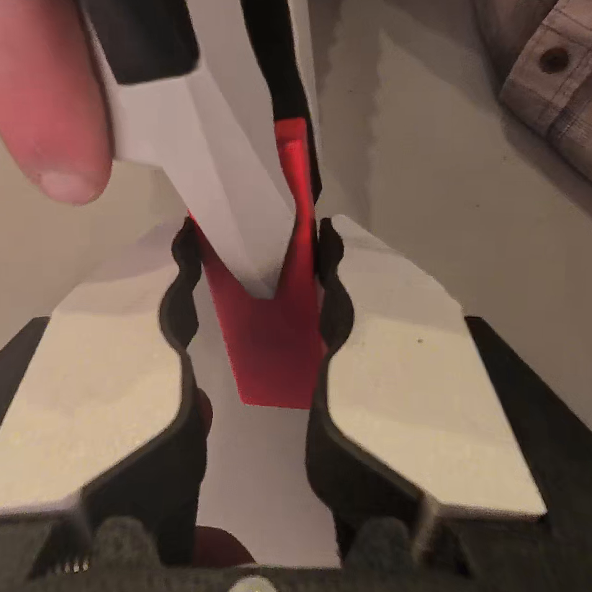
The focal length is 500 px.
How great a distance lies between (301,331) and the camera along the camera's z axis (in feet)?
0.456

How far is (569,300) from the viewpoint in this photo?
273 millimetres

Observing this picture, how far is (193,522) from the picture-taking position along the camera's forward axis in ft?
0.809

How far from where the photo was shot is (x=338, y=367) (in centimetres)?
8.3

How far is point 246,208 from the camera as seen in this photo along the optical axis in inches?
3.82

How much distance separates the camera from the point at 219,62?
7.5 centimetres

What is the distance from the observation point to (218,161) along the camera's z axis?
85mm

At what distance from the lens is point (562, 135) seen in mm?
266

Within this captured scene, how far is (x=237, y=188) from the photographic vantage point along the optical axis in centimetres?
9.2
